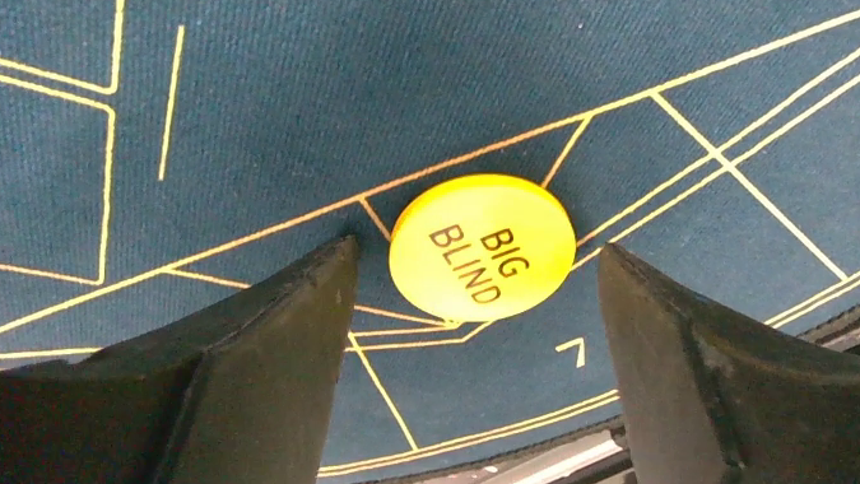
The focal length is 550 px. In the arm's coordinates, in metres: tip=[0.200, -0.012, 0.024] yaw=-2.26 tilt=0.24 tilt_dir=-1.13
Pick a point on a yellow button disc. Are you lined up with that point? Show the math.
Yellow button disc: at (482, 250)
Where the gripper would land: (474, 250)
Error right in the picture ~ 0.002 m
Error up in the picture ~ 0.002 m
Picture right, in the arm's axes = (cos(yaw), sin(yaw)) = (cos(-2.26), sin(-2.26)) = (-0.636, -0.772)
Picture up, in the arm's axes = (-sin(yaw), cos(yaw)) = (0.772, -0.636)
Move = error right * picture right + error up * picture up = 0.002 * (-0.636, -0.772) + 0.002 * (0.772, -0.636) = (0.000, -0.003) m
Goal = tip + move = (0.200, -0.012) + (0.000, -0.003) = (0.200, -0.015) m
Length of the move = sqrt(0.000**2 + (-0.003)**2) = 0.003 m
Lined up (within 0.02 m)? 0.003 < 0.02, so yes
